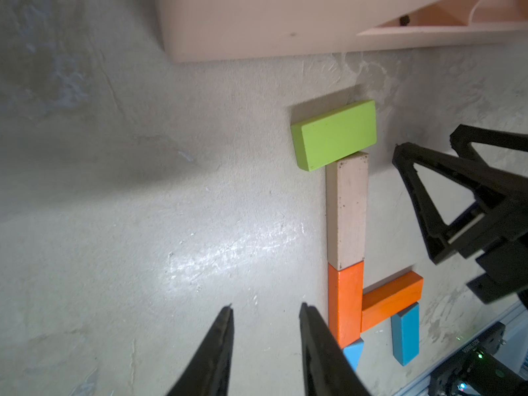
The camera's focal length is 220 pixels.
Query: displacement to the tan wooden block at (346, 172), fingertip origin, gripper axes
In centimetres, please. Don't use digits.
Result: right by five centimetres; up by three centimetres; forward by eight centimetres
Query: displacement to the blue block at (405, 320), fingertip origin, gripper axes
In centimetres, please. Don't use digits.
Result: right by fifteen centimetres; down by fifteen centimetres; forward by ten centimetres
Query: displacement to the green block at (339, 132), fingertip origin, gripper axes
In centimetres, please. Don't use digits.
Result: right by four centimetres; up by six centimetres; forward by eight centimetres
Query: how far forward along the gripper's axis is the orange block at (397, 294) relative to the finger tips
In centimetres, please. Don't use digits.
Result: ten centimetres
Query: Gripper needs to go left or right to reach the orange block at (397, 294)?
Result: right
